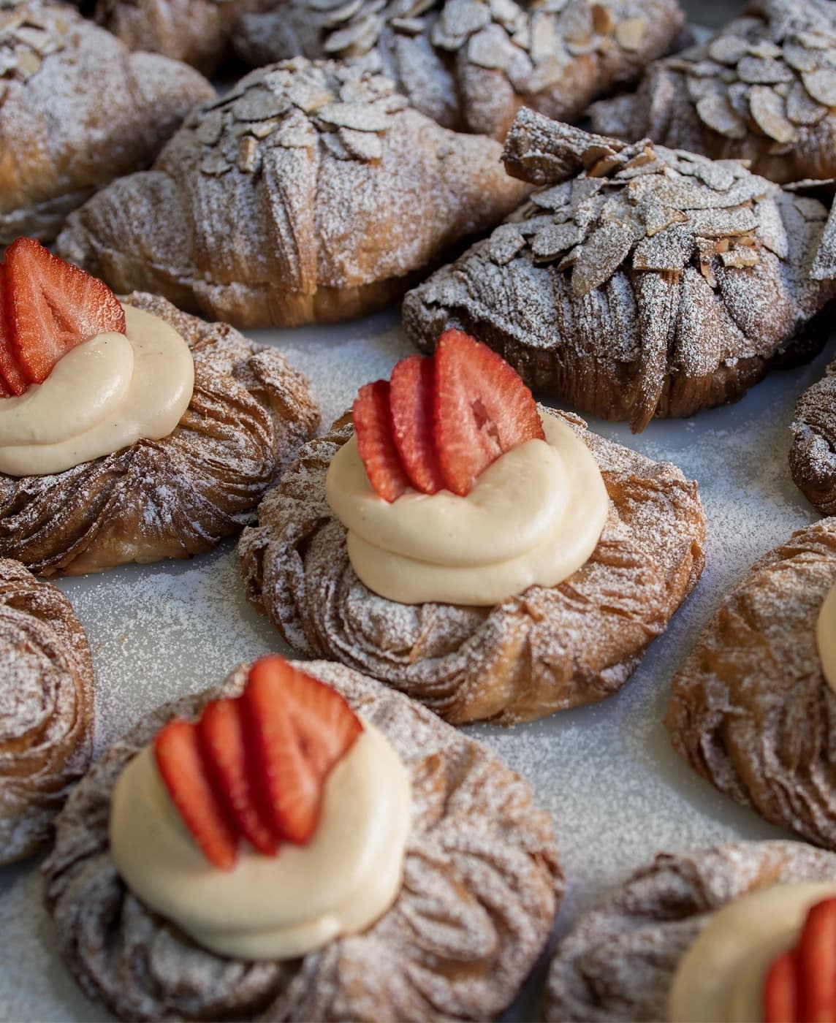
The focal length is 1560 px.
**Question:** Which is nearer to us in this shot, the cream swirl seen at <280, 881> or the pastry seen at <291, 202>?
**Answer:** The cream swirl

**Question:** Would you say the point at <584, 386> or the strawberry slice seen at <294, 742> is farther from the camera?
**Answer:** The point at <584, 386>

**Question:** Please give distance of the cream swirl seen at <280, 881> from the point at <584, 386>. [cm] Round it.
**Answer:** Roughly 19 cm

**Question:** Can you tell how far the point at <186, 481> is from the camera (cm)? Round it.
**Answer:** Roughly 41 cm

**Question:** how far is the pastry seen at <291, 202> from the strawberry slice seen at <294, 742> in real life
[cm] Round it.
**Answer:** Roughly 19 cm

**Question:** Is the point at <588, 763> nearer than 24 cm to the camera or not?
**Answer:** Nope

**Question:** How far into the scene is the point at <667, 316>, counting from the camera (cm)? Round it.
**Answer:** Roughly 42 cm

**Question:** how far away is the point at <667, 316> from the point at <186, 481>
[cm] Round it.
**Answer:** Roughly 14 cm

